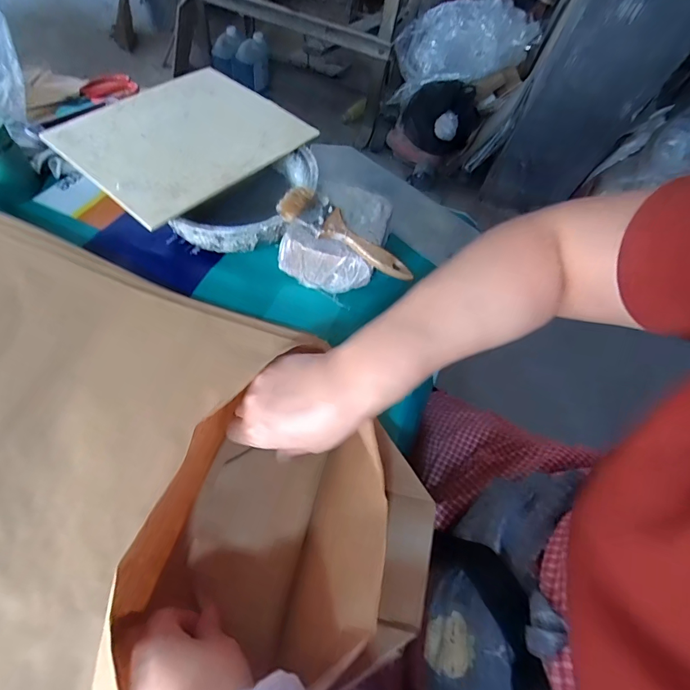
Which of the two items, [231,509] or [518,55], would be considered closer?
[231,509]

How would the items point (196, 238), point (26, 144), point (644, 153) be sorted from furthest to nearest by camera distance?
point (644, 153), point (26, 144), point (196, 238)

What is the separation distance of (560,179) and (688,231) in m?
1.52

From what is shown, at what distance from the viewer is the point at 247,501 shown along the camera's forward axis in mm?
348

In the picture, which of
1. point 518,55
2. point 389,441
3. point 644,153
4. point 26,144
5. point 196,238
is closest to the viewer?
point 389,441

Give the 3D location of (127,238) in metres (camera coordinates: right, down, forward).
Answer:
(-0.282, -0.138, 0.500)

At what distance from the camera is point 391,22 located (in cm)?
170.5

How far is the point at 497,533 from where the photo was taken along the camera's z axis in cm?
34.4

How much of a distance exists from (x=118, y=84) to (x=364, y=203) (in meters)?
0.55

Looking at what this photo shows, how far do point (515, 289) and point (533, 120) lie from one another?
47.34 inches

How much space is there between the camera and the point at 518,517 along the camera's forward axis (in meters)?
0.35

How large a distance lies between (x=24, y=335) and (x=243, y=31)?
205.7 cm

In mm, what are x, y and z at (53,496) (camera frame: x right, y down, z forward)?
(-239, 123, 328)

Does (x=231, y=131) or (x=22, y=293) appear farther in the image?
(x=231, y=131)

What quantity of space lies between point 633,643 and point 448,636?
18.1cm

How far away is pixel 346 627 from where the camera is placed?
0.924 feet

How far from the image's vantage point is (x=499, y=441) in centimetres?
50.5

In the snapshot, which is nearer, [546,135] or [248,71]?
[546,135]

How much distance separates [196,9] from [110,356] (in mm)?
1912

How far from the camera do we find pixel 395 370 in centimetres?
29.1

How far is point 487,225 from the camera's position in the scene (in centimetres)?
180.5

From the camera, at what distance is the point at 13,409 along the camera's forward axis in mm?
344

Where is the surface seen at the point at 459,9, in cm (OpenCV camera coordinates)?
(44.1, -130.5, 150.5)
